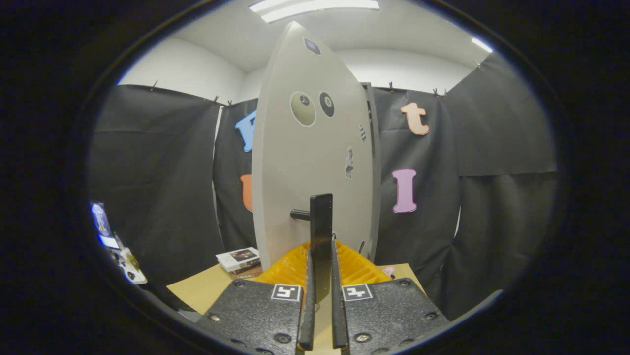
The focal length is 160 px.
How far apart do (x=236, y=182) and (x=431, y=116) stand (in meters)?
1.41

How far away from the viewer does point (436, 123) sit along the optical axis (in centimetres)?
74.2

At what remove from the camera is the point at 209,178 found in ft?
3.21

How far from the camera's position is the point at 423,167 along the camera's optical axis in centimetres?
78.0

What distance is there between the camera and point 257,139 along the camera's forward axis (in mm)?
123

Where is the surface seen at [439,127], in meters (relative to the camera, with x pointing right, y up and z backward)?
(0.768, 0.382, -0.742)

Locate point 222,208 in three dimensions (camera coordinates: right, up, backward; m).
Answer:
(-0.725, -0.246, -1.002)

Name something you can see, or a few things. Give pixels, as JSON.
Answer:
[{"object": "grey cabinet door", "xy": [310, 162]}, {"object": "door handle", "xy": [320, 236]}, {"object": "table", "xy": [202, 291]}]

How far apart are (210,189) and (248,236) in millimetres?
493

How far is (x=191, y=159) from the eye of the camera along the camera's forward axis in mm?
825

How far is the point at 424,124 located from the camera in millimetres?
773

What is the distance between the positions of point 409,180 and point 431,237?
459 millimetres

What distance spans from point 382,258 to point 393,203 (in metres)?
0.41

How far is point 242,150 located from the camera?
0.98 meters

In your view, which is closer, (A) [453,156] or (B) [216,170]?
(A) [453,156]

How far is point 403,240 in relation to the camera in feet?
2.62
